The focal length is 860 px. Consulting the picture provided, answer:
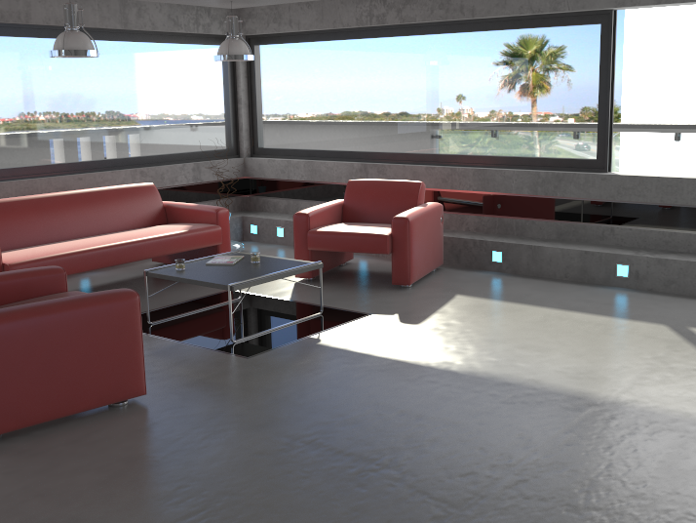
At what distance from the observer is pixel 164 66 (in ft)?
32.7

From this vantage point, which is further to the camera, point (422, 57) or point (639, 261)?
point (422, 57)

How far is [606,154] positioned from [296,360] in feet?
13.0

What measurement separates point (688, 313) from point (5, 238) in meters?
5.72

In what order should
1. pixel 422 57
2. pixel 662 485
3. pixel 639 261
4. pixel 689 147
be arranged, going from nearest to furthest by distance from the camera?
1. pixel 662 485
2. pixel 639 261
3. pixel 422 57
4. pixel 689 147

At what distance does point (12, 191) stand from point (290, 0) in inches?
129

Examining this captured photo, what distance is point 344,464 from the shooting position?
4175 mm

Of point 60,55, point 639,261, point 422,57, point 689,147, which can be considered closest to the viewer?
point 60,55

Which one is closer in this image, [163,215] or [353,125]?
[163,215]

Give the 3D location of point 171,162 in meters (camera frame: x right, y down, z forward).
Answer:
(-2.05, -1.15, 10.10)

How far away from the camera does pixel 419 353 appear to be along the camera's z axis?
5899 millimetres

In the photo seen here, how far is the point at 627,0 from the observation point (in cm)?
763

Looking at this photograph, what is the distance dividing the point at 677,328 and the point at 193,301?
13.0ft

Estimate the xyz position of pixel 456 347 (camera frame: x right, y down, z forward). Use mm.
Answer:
(758, 601, 6009)

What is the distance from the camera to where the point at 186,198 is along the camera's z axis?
1024cm

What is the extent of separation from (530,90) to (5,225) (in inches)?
200

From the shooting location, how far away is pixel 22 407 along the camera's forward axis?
461 centimetres

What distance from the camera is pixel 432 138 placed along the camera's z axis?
935 cm

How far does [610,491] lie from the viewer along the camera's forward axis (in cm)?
383

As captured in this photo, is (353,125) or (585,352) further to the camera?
(353,125)

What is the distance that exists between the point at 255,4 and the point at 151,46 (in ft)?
5.51

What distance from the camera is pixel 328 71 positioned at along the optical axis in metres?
10.1

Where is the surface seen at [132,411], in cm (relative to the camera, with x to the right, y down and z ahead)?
(-123, 85, 496)
